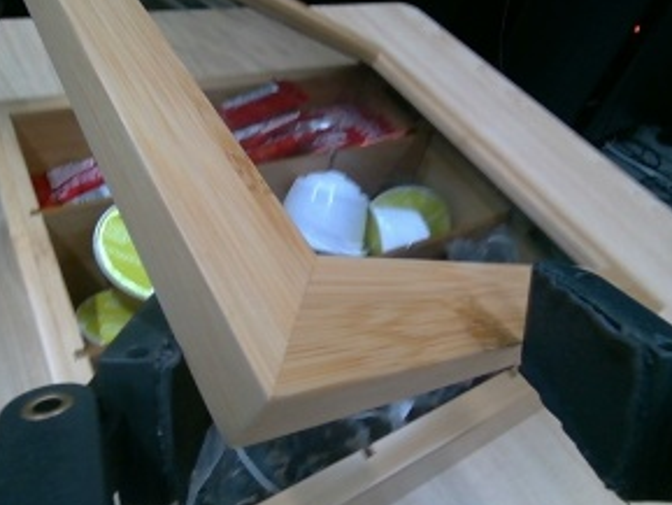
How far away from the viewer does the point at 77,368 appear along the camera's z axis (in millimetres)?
157

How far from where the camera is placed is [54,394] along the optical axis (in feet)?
0.206

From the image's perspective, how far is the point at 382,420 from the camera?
0.569 ft

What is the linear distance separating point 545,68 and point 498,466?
5.171 feet

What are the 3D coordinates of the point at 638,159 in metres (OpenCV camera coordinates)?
(1.081, -0.333, 1.811)

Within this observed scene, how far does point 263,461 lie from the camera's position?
157 mm

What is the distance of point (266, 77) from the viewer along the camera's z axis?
11.57 inches

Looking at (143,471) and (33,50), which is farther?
(33,50)

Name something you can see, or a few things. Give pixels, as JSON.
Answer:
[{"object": "lid", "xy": [387, 317]}]

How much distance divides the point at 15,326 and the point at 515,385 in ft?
0.748

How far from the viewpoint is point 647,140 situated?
6.281 feet

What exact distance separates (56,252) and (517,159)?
0.367 meters

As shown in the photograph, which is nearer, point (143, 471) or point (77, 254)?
point (143, 471)

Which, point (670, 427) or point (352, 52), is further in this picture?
point (352, 52)

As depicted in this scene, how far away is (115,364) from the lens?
66 mm

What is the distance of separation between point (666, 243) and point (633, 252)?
41 mm

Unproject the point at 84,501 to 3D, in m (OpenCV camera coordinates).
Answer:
(-0.025, 0.024, 0.049)

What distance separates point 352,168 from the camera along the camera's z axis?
275mm
